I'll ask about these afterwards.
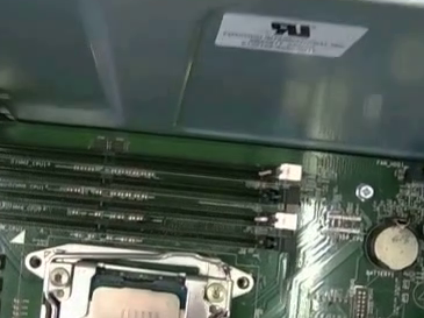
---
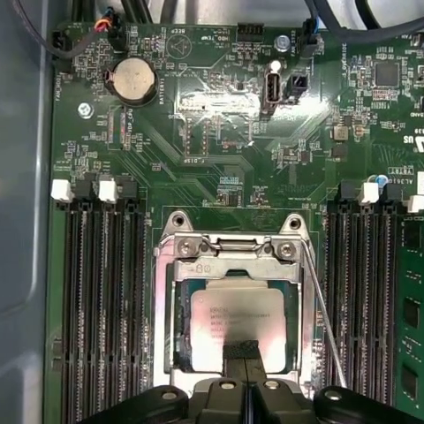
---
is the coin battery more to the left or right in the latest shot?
Left.
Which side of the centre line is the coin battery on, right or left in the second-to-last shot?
Right.
